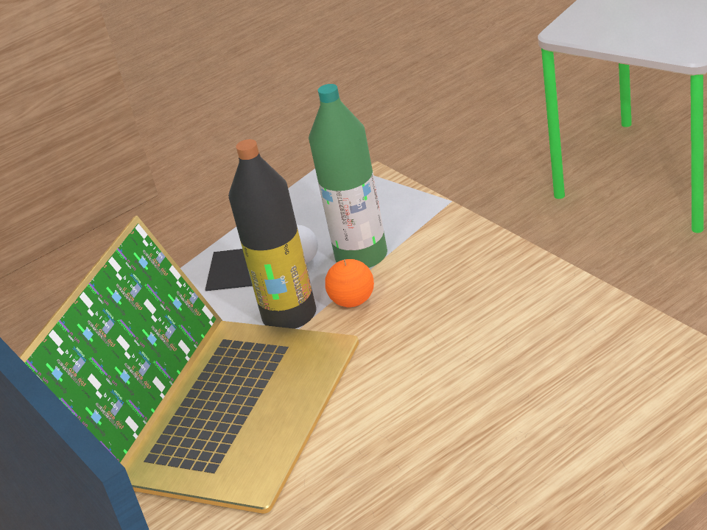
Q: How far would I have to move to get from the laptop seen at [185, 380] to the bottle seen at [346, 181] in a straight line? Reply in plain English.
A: Best guess: 39 cm.
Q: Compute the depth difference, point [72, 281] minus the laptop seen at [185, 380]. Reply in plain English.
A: 145 cm more distance.
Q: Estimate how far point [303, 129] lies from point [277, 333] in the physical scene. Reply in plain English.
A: Around 191 cm.
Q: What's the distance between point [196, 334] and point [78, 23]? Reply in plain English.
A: My estimate is 157 cm.
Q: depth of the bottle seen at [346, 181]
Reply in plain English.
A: Maybe 192 cm.
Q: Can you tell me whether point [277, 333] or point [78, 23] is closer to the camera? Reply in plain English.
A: Point [277, 333] is closer to the camera.
